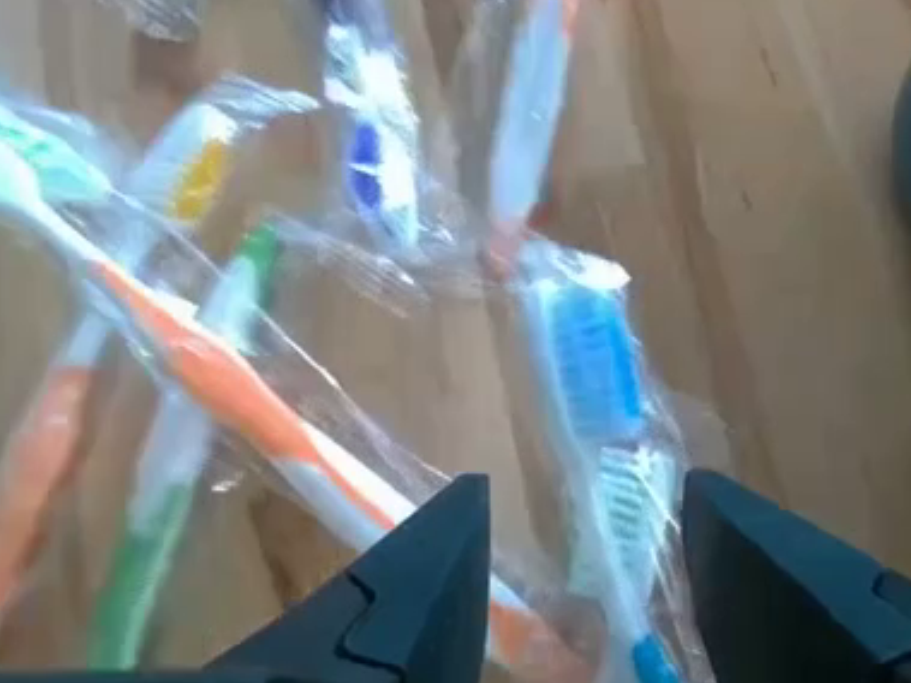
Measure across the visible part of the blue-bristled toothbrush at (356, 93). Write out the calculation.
Real size ~ 1.8 cm
Endpoints: (328, 100), (403, 83)
Size in pixels = sqrt((403 - 328)**2 + (100 - 83)**2) = 77 px
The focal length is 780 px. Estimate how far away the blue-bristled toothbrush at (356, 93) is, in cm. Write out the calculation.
Distance from the camera = focal length * real size / size in pixels = 780 * 1.8 / 77 = 18.2 cm
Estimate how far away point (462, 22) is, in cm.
19.0
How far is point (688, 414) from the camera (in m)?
0.162
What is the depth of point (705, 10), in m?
0.194
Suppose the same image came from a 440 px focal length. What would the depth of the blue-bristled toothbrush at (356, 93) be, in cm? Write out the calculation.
Distance from the camera = focal length * real size / size in pixels = 440 * 1.8 / 77 = 10.3 cm
